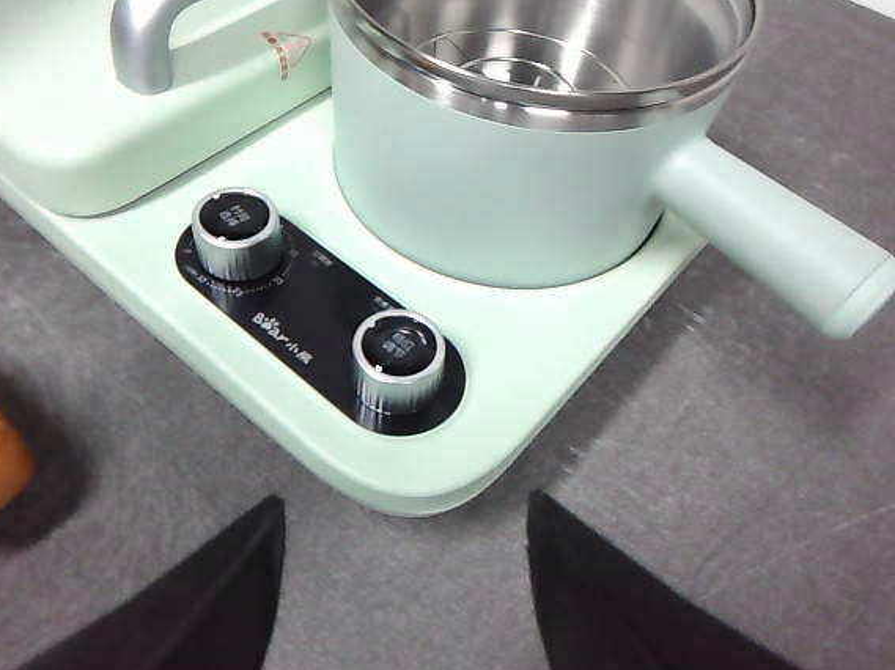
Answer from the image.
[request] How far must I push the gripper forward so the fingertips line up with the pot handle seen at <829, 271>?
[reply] 4.4 inches.
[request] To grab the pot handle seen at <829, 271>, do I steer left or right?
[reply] Should be right.
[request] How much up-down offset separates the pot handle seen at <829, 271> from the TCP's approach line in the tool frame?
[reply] Move 0.5 inches up.
